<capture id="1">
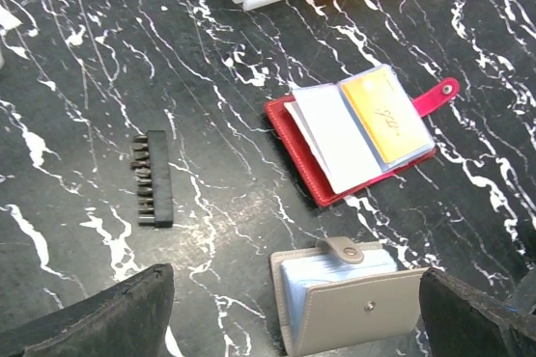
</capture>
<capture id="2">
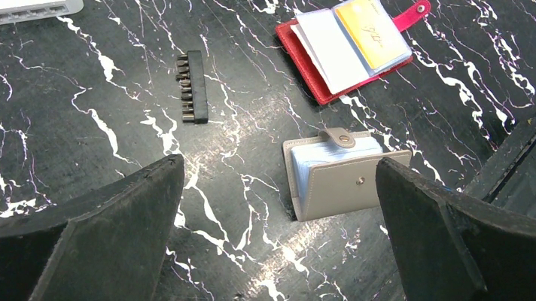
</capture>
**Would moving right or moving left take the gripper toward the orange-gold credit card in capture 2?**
Right.

